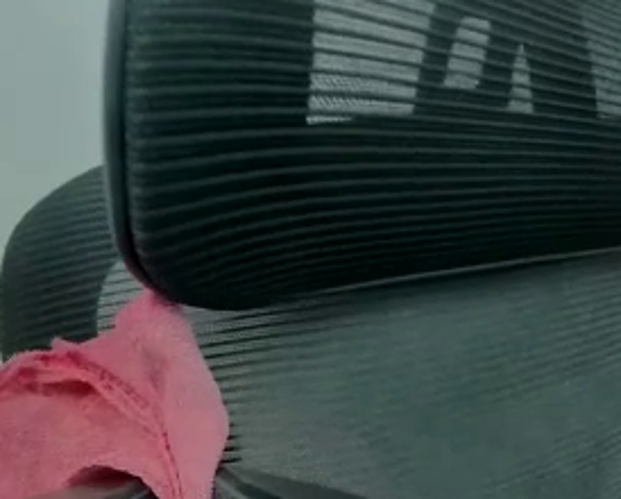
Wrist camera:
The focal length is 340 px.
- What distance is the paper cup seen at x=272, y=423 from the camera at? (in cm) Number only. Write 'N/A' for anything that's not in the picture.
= N/A
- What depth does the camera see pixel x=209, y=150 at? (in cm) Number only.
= 6.6
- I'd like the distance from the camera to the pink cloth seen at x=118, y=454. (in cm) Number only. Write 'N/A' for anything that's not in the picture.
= 7.8
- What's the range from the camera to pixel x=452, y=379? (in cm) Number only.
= 14.1
